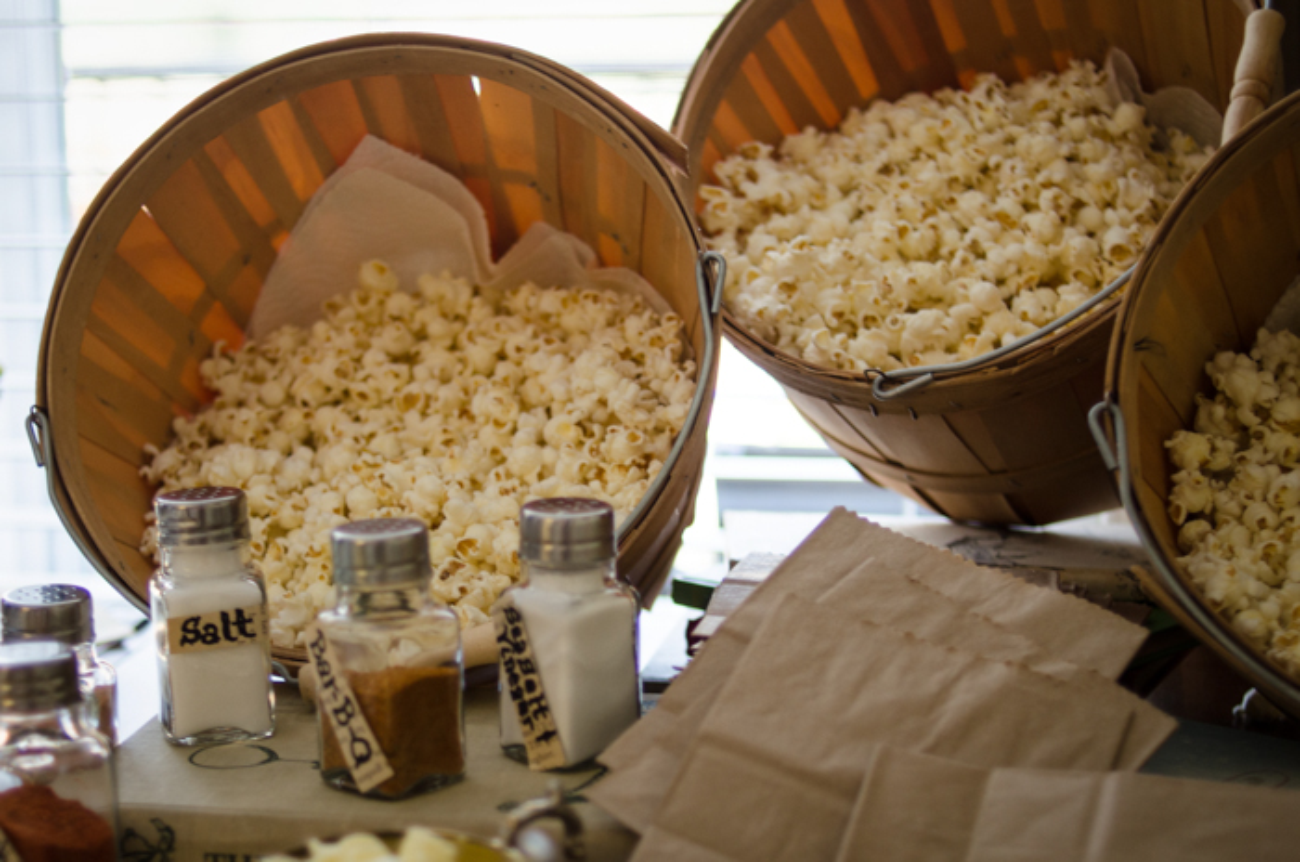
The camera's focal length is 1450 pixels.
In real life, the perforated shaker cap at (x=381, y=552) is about 3.2 centimetres long.
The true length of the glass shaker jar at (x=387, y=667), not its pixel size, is 9.6 centimetres.
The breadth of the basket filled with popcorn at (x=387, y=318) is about 32.9 centimetres.
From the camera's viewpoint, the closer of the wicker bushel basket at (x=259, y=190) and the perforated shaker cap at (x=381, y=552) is the perforated shaker cap.
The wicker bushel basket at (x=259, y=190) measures 32.0 centimetres across.
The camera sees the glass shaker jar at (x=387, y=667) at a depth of 50.0 centimetres.
